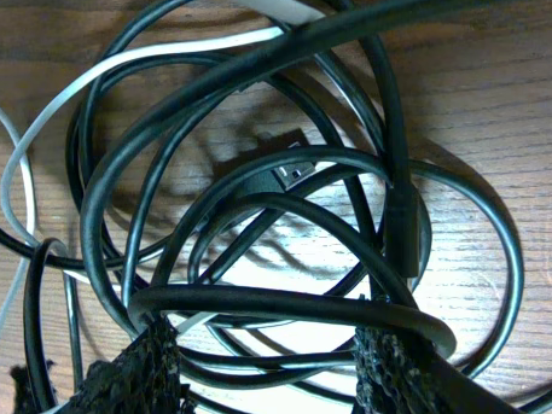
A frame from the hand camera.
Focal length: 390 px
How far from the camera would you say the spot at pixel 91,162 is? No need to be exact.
around 0.14 m

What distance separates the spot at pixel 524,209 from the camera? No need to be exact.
around 0.12 m

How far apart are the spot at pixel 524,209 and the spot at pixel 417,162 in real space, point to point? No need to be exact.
around 0.04 m

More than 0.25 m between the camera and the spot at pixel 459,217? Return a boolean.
false

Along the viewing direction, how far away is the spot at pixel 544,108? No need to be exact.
around 0.11 m

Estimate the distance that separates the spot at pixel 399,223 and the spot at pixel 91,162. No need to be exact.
around 0.11 m

